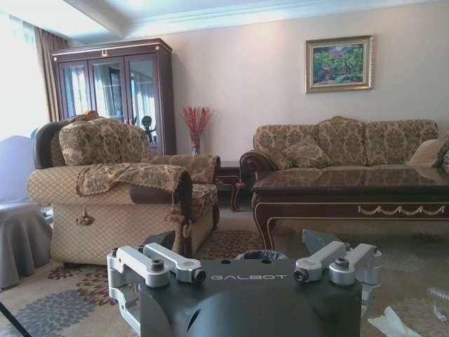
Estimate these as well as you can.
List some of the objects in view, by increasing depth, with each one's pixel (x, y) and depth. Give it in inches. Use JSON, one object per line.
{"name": "beige patterned armchair", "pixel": [100, 179], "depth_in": 59.1}
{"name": "dark wooden coffee table", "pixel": [410, 193], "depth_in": 60.9}
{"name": "grey covered chair", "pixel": [25, 234], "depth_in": 67.5}
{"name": "patterned cushion", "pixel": [101, 140], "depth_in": 72.4}
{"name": "patterned cushion", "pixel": [204, 196], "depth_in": 75.0}
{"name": "patterned cushion", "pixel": [201, 168], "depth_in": 93.4}
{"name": "patterned cushion", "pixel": [426, 154], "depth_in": 109.4}
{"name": "patterned cushion", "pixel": [280, 161], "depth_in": 115.5}
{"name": "wooden side table", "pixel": [229, 174], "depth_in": 118.4}
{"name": "patterned cushion", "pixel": [304, 154], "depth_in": 122.6}
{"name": "patterned cushion", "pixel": [396, 142], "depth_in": 122.8}
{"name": "floral patterned sofa", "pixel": [343, 144], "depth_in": 128.0}
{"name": "patterned cushion", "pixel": [341, 138], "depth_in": 128.5}
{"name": "patterned cushion", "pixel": [281, 137], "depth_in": 132.7}
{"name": "gold framed painting", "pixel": [342, 64], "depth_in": 135.4}
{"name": "dark wooden cabinet", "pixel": [130, 82], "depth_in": 139.7}

